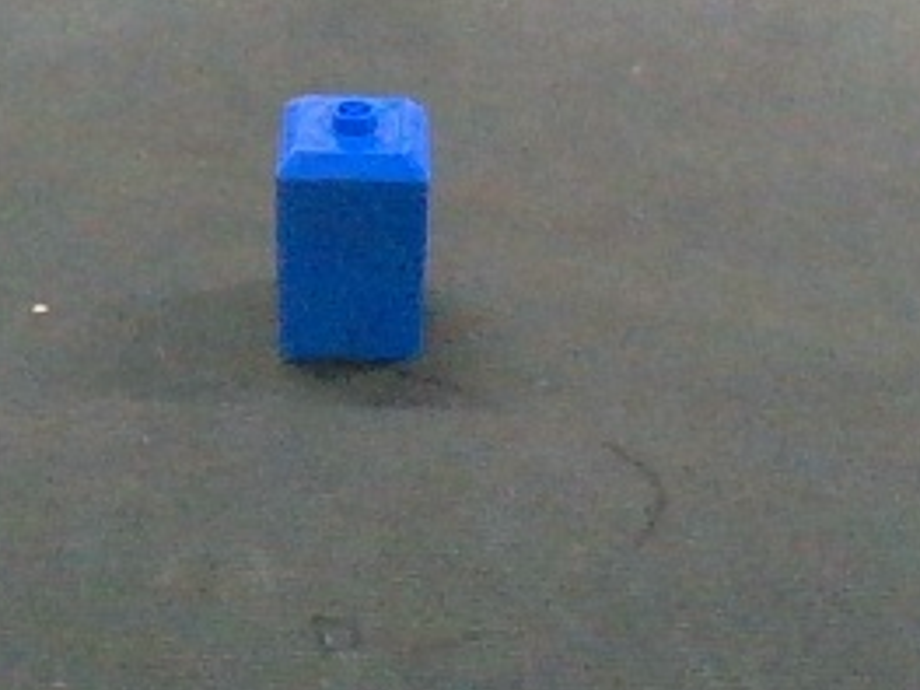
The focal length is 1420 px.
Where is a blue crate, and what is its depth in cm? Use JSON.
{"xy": [351, 152], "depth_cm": 42.2}
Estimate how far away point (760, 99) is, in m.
0.64
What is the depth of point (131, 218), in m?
0.52
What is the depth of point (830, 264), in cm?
51.9
